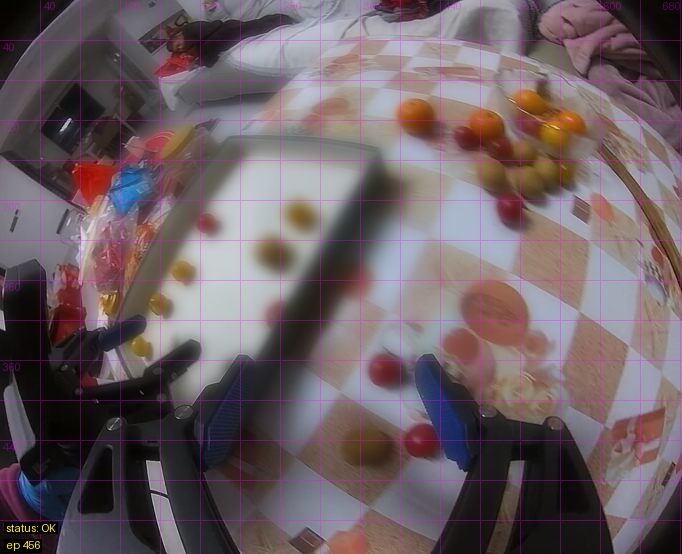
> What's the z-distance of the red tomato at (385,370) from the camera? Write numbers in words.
Six inches
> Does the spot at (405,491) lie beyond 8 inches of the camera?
No
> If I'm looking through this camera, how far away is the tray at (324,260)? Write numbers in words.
Seven inches
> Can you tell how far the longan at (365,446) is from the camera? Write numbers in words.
Five inches
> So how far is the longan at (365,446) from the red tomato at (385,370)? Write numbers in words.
Two inches
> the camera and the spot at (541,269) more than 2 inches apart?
Yes
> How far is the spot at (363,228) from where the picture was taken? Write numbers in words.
Eight inches
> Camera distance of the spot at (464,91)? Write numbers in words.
Nine inches
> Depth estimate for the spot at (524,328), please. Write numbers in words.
Five inches
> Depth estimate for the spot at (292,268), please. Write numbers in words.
Eight inches
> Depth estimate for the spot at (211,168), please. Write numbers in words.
Eleven inches
